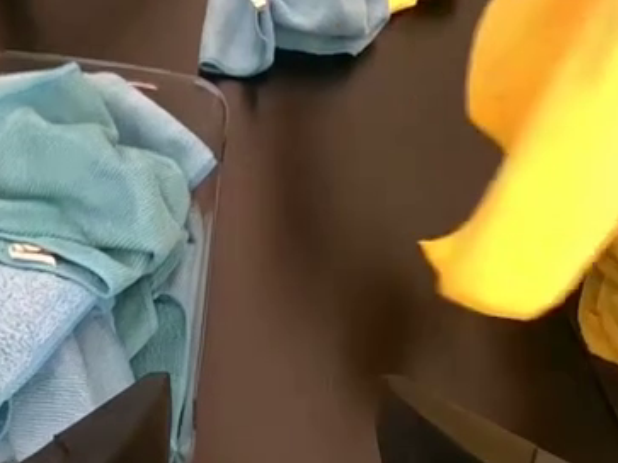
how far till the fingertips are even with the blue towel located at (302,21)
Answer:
425 mm
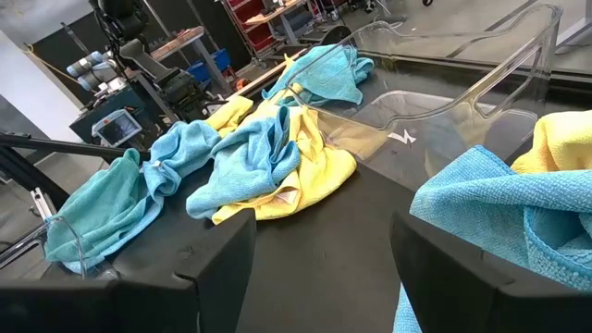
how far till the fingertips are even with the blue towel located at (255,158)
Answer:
296 mm
